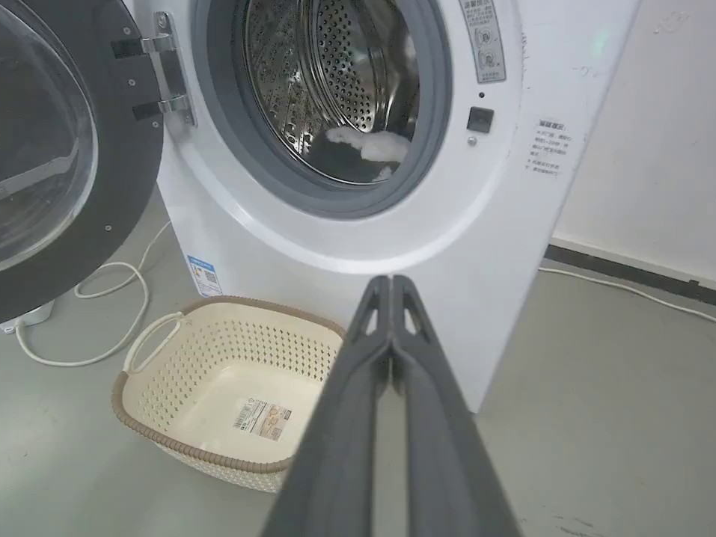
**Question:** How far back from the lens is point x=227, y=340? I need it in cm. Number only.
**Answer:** 66.7

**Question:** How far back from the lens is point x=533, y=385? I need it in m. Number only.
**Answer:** 0.660

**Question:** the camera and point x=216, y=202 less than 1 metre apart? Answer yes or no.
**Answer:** yes

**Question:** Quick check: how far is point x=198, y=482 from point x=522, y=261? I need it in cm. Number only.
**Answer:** 54.7

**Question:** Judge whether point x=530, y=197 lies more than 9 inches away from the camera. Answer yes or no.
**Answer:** yes

